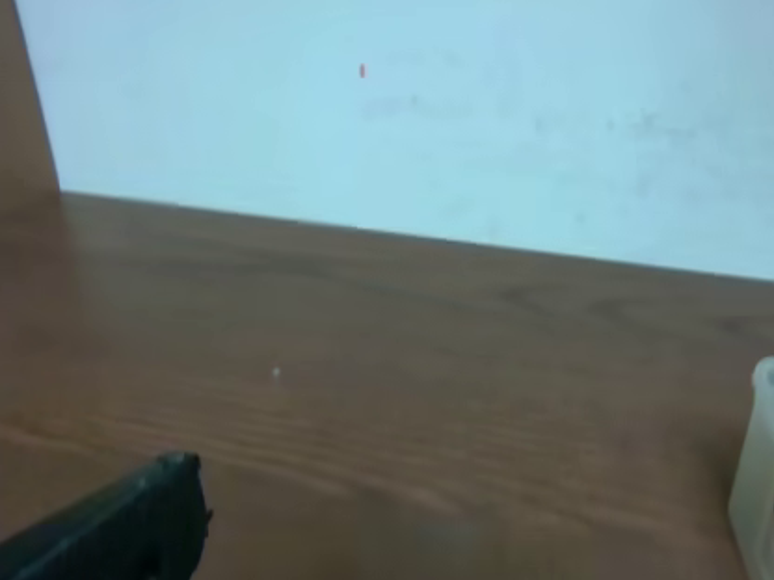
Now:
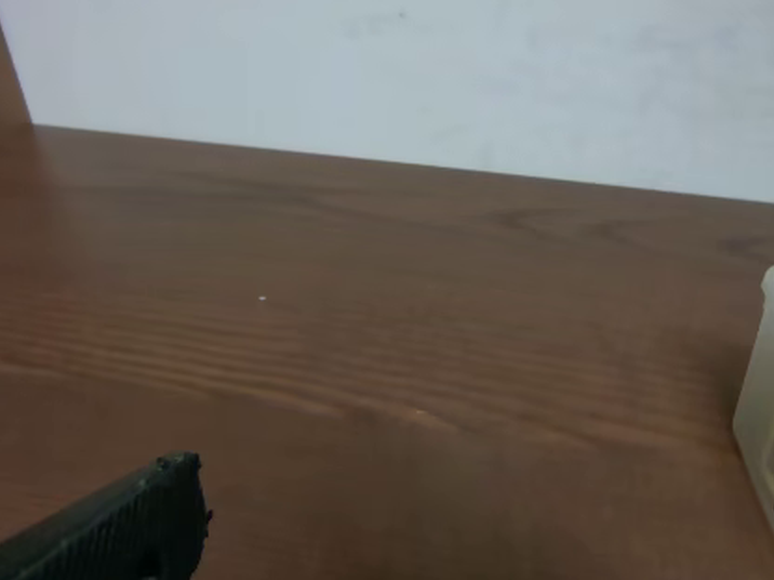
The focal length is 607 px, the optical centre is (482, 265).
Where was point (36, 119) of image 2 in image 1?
[64, 186]
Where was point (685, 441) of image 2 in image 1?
[681, 526]
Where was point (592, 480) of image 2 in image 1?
[591, 565]
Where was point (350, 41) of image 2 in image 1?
[366, 122]
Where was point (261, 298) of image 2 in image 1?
[275, 371]
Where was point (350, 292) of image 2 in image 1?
[360, 367]
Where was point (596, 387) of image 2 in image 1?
[595, 469]
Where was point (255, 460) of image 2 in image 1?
[267, 538]
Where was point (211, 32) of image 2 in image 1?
[235, 110]
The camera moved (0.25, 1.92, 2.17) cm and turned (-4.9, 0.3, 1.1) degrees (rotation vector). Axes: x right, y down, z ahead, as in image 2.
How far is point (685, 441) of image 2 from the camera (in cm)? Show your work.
In image 1: (681, 526)
Lens distortion: small
Without the rotation = (681, 526) rotated by (4.9, -0.3, -1.1) degrees = (676, 463)
Shift in y = 463 − 441 = 22 px
Pixels from centre = 463 − 265 = 198 px
Depth = (focal length × move down − pixels from centre × move ahead) / shift = (607 × 1.92 − 198 × 2.17) / 22 = (1165.44 − 429.66) / 22 = 735.78 / 22 = 33.4 cm
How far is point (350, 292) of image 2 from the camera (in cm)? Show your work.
In image 1: (360, 367)
Lens distortion: small
Without the rotation = (360, 367) rotated by (4.9, -0.3, -1.1) degrees = (359, 317)
Shift in y = 317 − 292 = 25 px
Pixels from centre = 317 − 265 = 52 px
Depth = (focal length × move down − pixels from centre × move ahead) / shift = (607 × 1.92 − 52 × 2.17) / 25 = (1165.44 − 112.84) / 25 = 1052.6 / 25 = 42.1 cm
